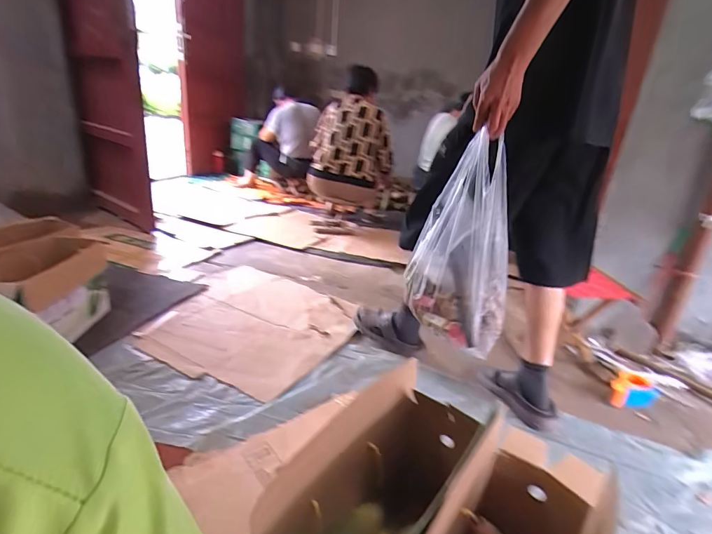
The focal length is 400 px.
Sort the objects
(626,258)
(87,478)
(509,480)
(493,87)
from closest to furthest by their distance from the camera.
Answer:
1. (87,478)
2. (509,480)
3. (493,87)
4. (626,258)

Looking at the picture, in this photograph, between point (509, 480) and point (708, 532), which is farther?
point (708, 532)

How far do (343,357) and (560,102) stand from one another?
0.937 metres

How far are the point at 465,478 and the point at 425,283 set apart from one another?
19.22 inches

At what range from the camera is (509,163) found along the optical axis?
85.7cm

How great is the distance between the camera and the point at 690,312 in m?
1.504

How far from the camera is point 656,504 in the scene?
2.900 feet

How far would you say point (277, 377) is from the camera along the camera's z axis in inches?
47.36

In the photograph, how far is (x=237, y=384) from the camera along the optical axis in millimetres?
1164

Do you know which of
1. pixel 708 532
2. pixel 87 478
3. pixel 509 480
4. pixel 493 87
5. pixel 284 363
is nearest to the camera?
pixel 87 478

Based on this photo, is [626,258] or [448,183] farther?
[626,258]

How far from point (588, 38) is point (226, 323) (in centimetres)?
130.8

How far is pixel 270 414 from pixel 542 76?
0.979 metres

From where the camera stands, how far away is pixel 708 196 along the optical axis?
1311 millimetres

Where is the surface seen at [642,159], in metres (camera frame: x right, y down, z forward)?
(0.950, -0.354, 1.322)

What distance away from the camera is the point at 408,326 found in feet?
4.345

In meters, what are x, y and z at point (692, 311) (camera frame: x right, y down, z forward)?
(1.270, 0.171, 1.498)

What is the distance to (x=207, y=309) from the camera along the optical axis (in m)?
1.519

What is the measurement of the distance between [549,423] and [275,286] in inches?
48.36

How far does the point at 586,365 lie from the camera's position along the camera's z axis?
1.391 meters

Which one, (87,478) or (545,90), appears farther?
(545,90)

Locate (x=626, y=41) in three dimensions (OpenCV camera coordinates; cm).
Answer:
(57.6, -47.8, 85.4)

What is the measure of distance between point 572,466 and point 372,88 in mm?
2479
